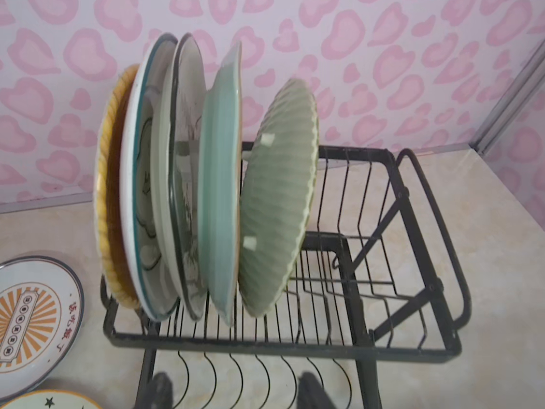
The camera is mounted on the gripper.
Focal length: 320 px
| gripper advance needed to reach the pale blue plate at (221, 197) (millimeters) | 93 |
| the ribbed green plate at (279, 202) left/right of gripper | right |
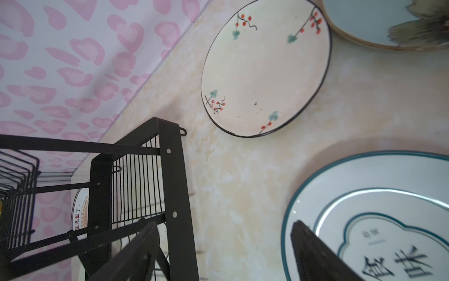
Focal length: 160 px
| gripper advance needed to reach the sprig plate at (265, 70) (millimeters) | 200 |
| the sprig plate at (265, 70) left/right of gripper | right |
